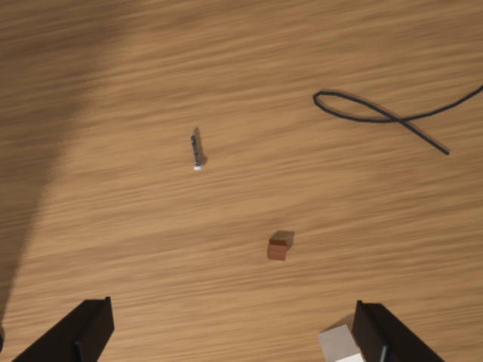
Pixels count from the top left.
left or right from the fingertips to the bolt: left
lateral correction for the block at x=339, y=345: right
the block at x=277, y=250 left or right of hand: right
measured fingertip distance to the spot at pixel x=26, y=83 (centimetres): 30.7
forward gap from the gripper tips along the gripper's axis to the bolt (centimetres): 20.6
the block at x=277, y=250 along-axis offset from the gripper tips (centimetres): 19.7
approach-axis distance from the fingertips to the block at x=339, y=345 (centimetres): 18.3
